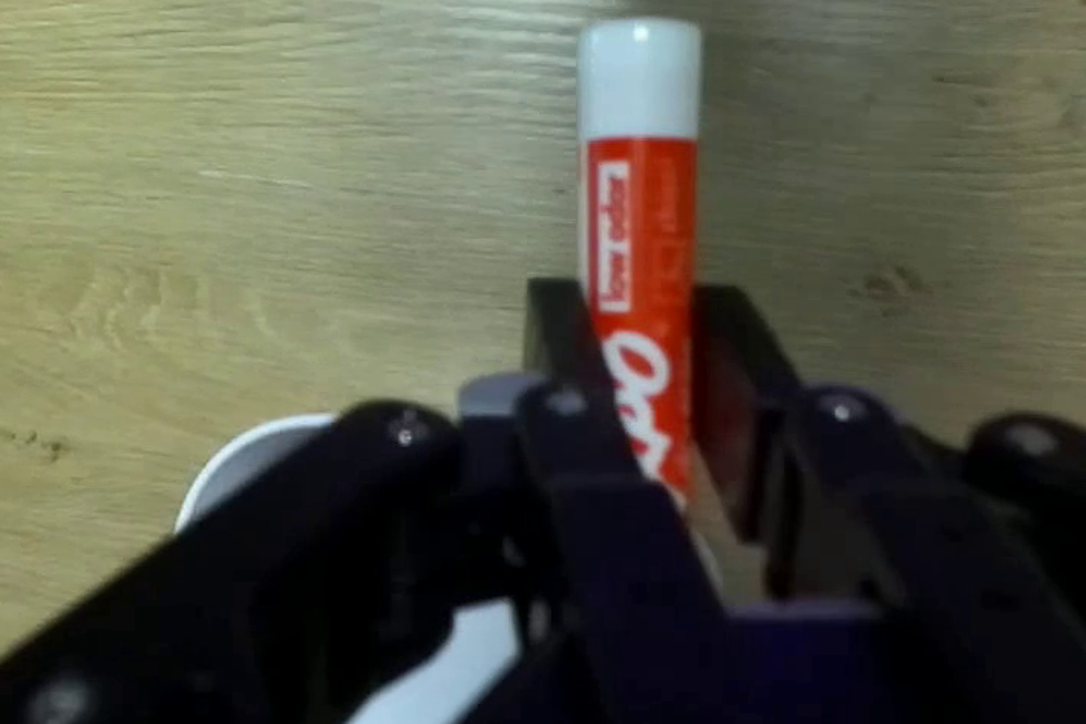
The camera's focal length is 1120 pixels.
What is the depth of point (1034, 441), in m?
0.12
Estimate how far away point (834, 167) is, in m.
0.38
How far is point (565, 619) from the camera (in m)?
0.09
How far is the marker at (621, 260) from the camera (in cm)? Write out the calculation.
Actual size ≈ 1.7 cm
Edge pixels: (580, 260), (694, 262)
Size in pixels = sqrt((694 - 580)^2 + (262 - 260)^2) = 114 px
Distance = focal length * actual size / size in pixels = 1120 * 1.7 / 114 = 16.7 cm
